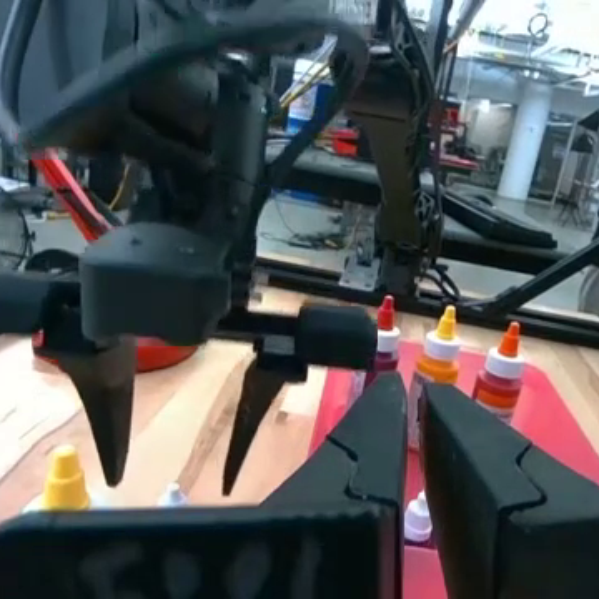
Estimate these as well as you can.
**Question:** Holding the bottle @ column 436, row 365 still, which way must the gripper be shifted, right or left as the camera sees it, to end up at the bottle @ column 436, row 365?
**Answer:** right

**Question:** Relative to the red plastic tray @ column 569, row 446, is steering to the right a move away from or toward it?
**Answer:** toward

